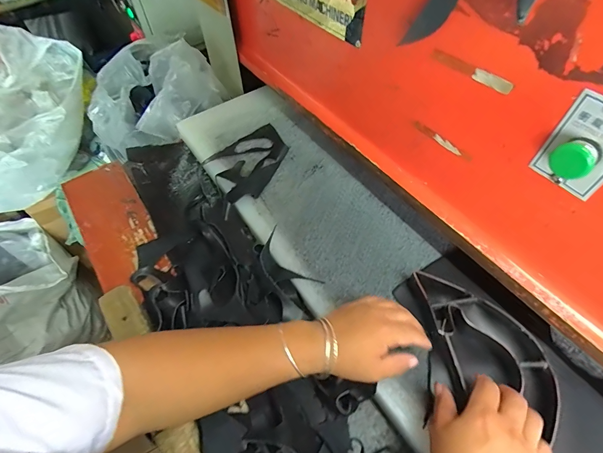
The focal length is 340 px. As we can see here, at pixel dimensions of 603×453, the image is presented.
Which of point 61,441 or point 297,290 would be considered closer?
point 61,441

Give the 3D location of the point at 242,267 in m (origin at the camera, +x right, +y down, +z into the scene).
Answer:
(-0.091, 0.064, 0.523)

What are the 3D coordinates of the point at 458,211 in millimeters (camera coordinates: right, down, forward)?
(212, -20, 452)

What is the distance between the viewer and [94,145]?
119.1 cm

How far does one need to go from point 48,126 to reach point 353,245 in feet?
2.961

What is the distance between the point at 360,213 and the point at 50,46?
3.096 feet

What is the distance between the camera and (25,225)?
47.17 inches

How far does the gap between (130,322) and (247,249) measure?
191 millimetres

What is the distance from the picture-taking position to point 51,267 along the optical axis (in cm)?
120.6

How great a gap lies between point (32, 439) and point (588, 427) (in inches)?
20.79

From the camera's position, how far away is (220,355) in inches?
13.50

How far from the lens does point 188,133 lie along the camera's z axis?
71.2 centimetres

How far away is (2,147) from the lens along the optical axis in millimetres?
824

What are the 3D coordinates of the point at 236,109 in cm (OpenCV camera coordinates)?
(-13.9, -24.9, 71.4)

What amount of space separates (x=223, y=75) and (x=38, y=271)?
3.089 ft

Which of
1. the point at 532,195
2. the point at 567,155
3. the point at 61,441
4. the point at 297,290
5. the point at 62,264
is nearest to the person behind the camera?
the point at 61,441

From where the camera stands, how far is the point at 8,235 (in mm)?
1180

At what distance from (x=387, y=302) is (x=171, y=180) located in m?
0.462

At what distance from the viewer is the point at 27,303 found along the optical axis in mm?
1178

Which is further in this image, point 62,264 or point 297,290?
point 62,264

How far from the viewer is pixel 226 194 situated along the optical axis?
1.925 ft

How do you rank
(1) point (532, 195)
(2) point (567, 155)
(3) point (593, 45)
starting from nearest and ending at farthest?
(3) point (593, 45) → (2) point (567, 155) → (1) point (532, 195)

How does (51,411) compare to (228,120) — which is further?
(228,120)
